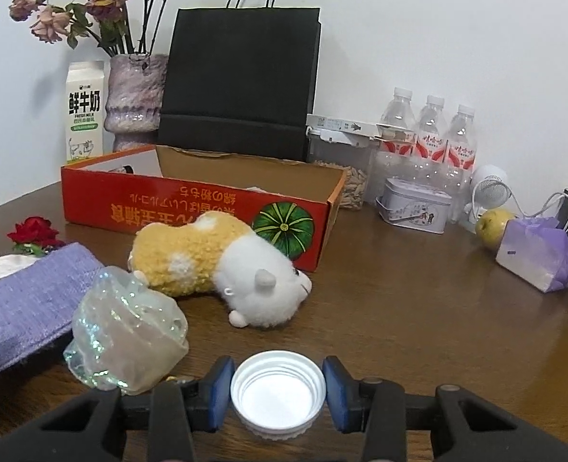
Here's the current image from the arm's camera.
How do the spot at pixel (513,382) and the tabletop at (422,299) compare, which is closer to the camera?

The spot at pixel (513,382)

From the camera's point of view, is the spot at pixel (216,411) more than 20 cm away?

No

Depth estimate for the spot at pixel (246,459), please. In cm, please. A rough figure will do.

14 cm

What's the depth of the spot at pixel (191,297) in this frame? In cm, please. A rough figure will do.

27 cm

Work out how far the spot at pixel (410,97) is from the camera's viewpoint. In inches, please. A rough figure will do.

23 in

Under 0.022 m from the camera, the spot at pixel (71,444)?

No

